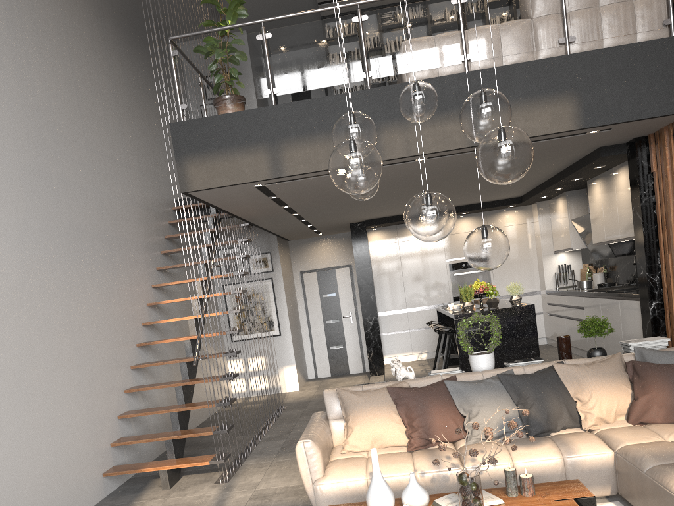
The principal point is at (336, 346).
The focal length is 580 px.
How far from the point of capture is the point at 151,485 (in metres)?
5.59

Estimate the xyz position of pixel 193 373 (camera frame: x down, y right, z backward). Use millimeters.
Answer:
(293, -1593, -6412)

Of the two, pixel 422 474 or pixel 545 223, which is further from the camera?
pixel 545 223

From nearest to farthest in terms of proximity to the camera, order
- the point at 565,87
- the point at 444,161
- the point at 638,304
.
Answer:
the point at 565,87
the point at 444,161
the point at 638,304

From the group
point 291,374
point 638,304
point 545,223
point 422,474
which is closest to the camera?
point 422,474

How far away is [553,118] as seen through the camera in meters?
4.76

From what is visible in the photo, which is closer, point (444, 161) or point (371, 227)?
point (444, 161)

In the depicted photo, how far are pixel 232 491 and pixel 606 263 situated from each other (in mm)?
6158

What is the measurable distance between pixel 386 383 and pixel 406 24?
302 centimetres

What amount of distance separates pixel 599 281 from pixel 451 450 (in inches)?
209

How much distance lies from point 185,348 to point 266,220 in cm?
217

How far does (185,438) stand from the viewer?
19.4ft

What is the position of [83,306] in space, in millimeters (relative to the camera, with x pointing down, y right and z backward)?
(-382, -2407, -5479)

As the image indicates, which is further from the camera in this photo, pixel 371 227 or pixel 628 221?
pixel 371 227

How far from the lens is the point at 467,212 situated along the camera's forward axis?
920 centimetres

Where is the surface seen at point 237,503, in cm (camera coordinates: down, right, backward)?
(129, -82, -475)

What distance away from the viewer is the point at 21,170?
188 inches

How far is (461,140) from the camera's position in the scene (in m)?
4.83

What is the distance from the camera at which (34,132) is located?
5.04 metres

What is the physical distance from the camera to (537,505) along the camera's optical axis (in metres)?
3.02

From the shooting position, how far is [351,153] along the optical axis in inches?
94.7

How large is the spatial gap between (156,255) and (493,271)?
537 centimetres

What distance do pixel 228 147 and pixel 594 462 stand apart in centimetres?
381
